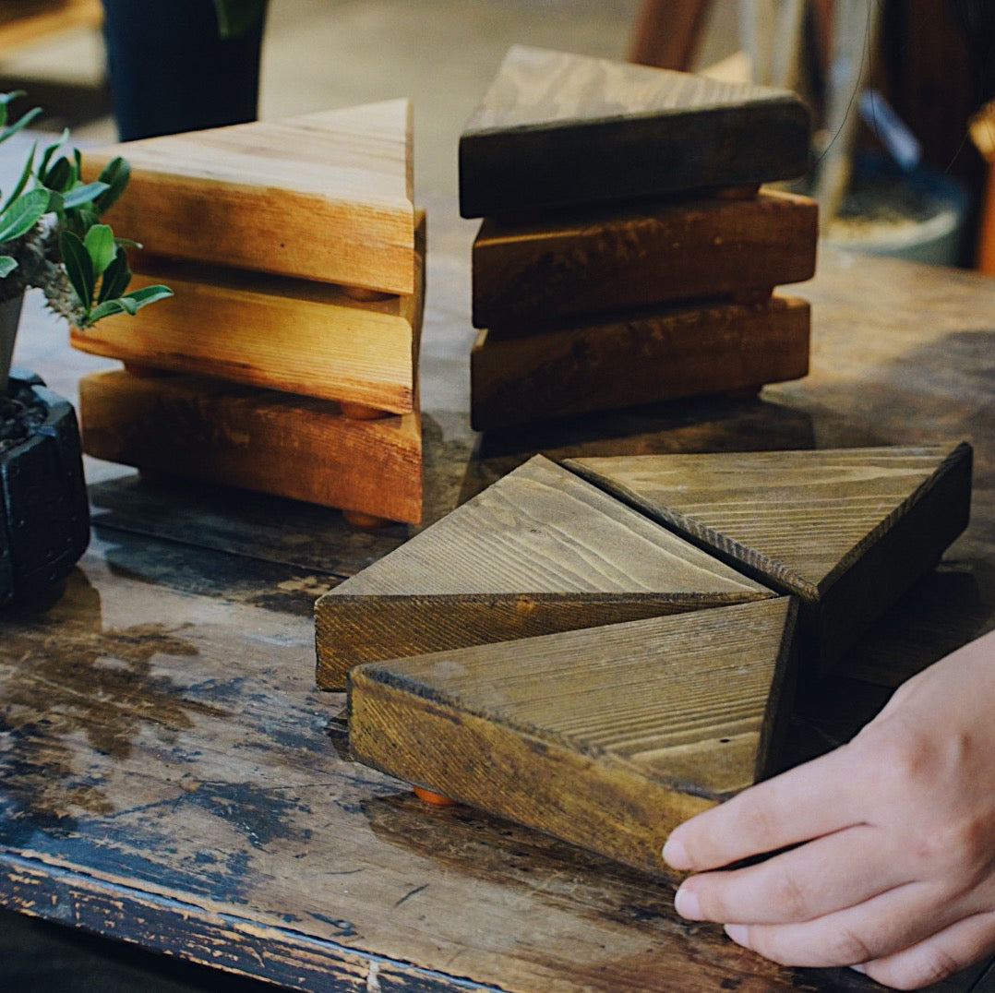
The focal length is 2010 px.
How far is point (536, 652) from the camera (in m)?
0.630
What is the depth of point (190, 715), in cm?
67.9
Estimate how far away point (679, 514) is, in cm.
71.0
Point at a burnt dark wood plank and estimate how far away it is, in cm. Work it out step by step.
Pixel: (617, 135)
Opposite edges: (460, 140), (806, 128)
Size in the image = sqrt((806 - 460)^2 + (140 - 128)^2) = 346 px
Actual size ≈ 14.5 cm
Distance = focal length * actual size / size in the image = 2010 * 14.5 / 346 = 84.2 cm
